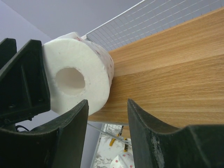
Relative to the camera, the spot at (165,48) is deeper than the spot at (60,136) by seventeen centimetres.
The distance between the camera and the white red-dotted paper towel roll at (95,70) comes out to eighteen centimetres.
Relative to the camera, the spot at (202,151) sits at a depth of three centimetres.
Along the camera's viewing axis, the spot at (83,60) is seventeen centimetres out.
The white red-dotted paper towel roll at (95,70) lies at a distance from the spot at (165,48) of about fourteen centimetres.
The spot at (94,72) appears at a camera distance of eighteen centimetres.
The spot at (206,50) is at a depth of eighteen centimetres.
